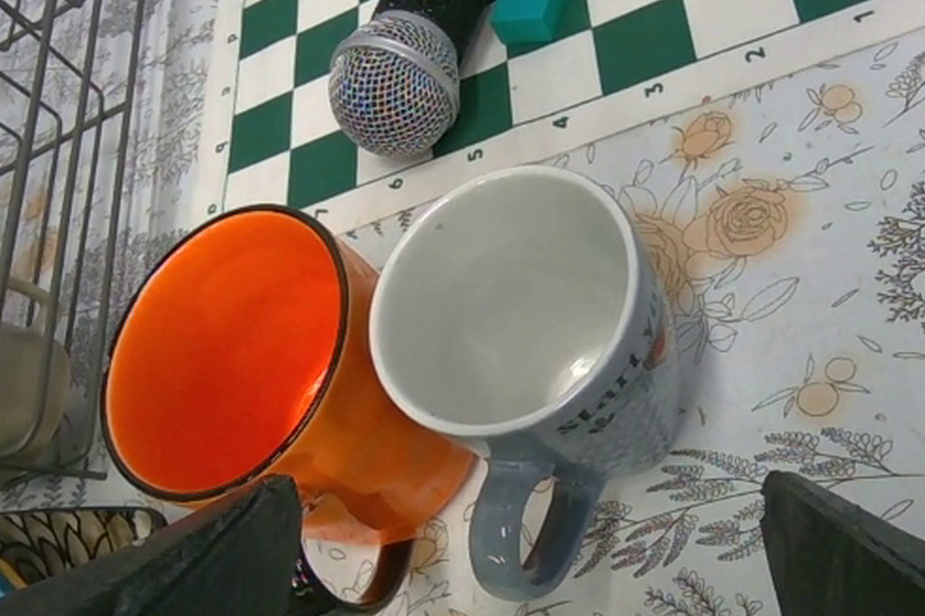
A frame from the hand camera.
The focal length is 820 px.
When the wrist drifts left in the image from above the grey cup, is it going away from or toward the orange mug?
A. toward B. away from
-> A
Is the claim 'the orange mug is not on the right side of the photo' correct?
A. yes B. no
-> A
